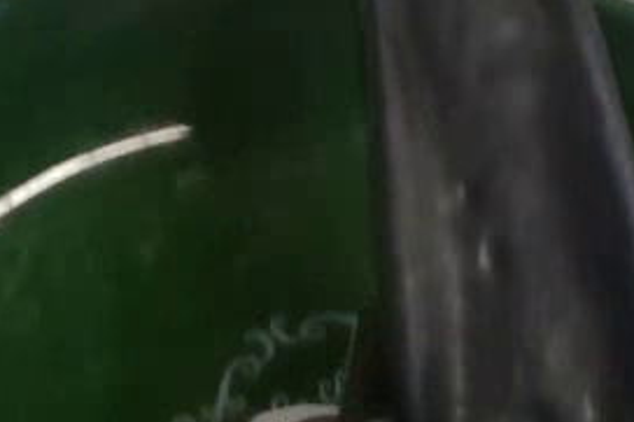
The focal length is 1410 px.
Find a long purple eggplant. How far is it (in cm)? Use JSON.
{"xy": [527, 334], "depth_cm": 15.4}
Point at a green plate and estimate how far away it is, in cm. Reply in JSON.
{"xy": [47, 222], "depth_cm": 26.1}
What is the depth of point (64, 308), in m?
0.251
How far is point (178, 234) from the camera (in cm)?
26.5
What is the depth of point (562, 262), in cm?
15.7
